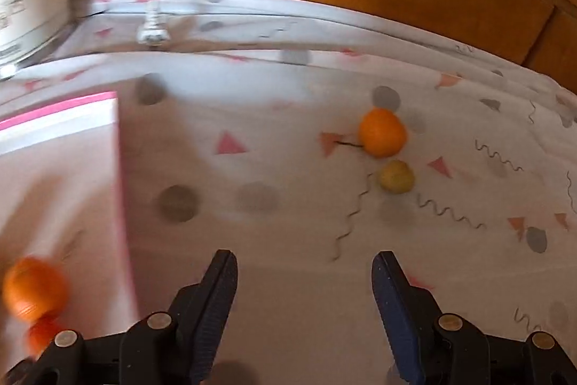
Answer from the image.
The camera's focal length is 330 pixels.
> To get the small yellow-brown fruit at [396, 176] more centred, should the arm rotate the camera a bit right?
yes
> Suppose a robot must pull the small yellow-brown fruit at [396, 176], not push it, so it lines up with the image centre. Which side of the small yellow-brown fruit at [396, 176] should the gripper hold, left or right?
left
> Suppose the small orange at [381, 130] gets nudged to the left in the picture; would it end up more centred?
yes
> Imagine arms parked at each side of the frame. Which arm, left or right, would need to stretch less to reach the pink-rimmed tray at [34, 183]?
left
